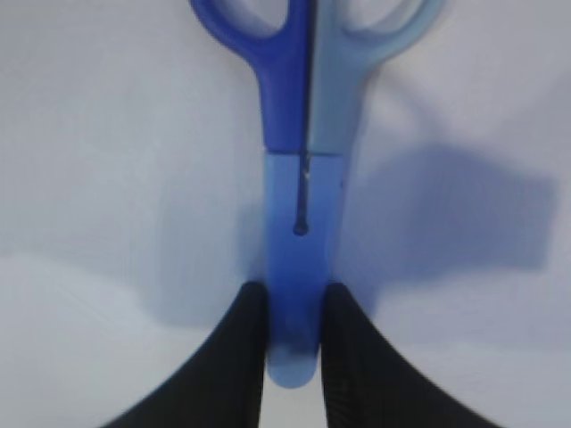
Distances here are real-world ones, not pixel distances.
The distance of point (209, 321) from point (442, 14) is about 0.10 m.
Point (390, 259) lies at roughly 0.11 m from the camera.
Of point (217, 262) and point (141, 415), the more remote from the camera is point (217, 262).
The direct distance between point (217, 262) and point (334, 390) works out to 0.04 m.
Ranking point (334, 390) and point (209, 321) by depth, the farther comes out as point (209, 321).
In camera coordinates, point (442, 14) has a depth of 0.09 m.
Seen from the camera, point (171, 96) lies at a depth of 0.10 m.
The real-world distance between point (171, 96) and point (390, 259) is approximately 0.07 m.
